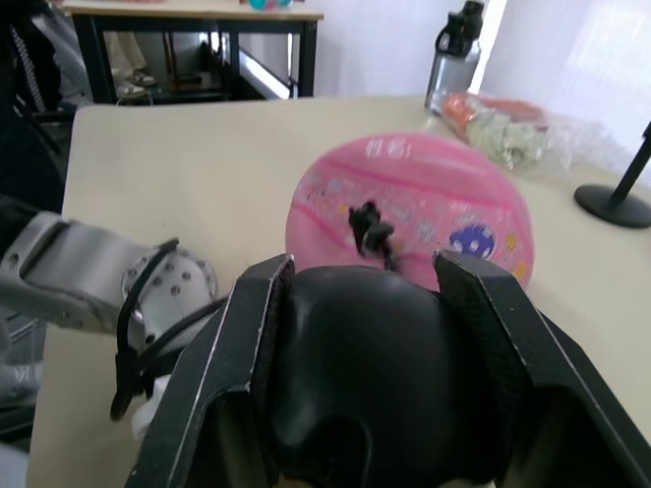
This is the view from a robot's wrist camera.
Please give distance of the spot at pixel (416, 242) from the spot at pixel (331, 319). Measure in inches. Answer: 6.3
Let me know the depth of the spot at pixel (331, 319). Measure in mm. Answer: 71
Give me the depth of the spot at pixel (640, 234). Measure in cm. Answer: 50.0
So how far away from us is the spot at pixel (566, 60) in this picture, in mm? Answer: 741
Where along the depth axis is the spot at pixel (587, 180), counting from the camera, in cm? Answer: 60.9
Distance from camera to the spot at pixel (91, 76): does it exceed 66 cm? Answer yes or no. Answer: yes
